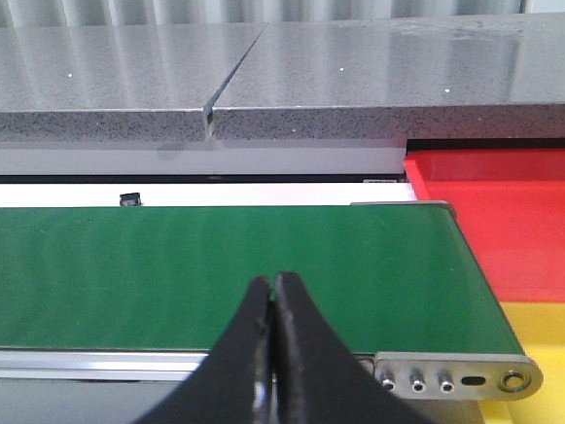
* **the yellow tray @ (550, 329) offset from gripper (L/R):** 18 centimeters right
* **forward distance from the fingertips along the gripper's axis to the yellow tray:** 17 centimeters
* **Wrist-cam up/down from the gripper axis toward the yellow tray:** Down
